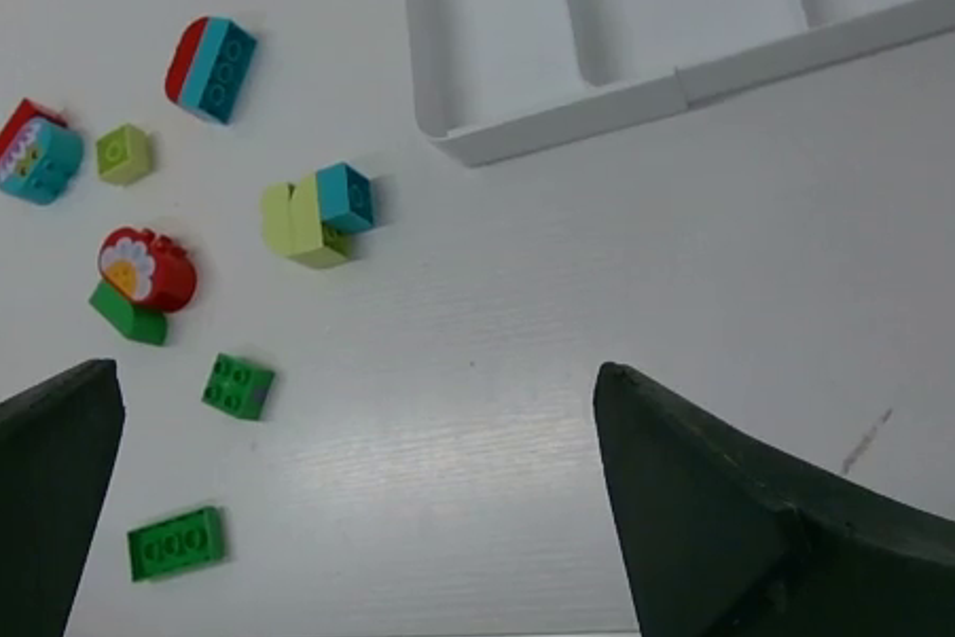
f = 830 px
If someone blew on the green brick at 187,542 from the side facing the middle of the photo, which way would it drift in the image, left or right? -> left
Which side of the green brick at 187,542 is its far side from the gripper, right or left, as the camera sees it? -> left
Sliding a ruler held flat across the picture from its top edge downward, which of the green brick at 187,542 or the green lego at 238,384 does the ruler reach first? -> the green lego
